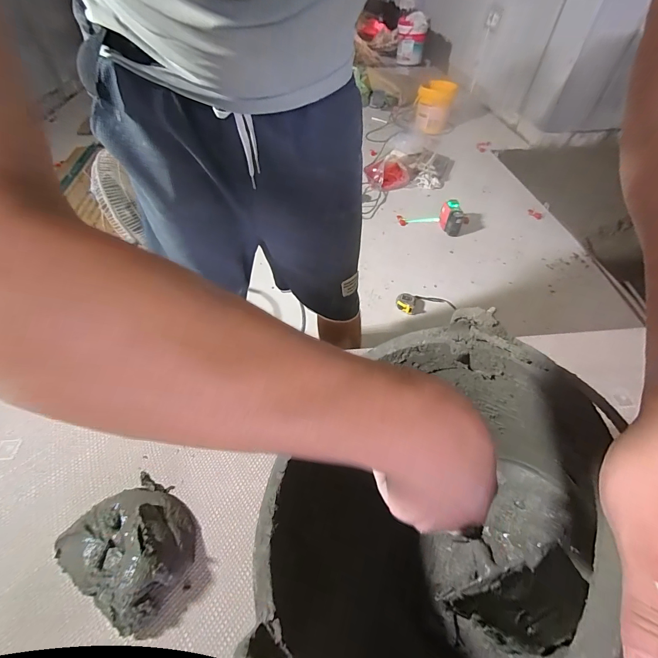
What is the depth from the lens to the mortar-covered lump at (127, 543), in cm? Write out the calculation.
Edge pixels: (83, 595), (185, 503)
Physical size across the line of sight ≈ 19.1 cm
Size in pixels = √((185 - 83)² + (595 - 503)²) = 137 px
Focal length ≈ 330 px
Depth = focal length · physical size / size in pixels = 330 · 19.1 / 137 = 46.0 cm
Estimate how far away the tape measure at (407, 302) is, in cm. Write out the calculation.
Edge pixels: (407, 293), (407, 314)
Physical size across the line of sight ≈ 7.7 cm
Size in pixels = 314 - 293 = 21 px
Depth = focal length · physical size / size in pixels = 330 · 7.7 / 21 = 121.0 cm
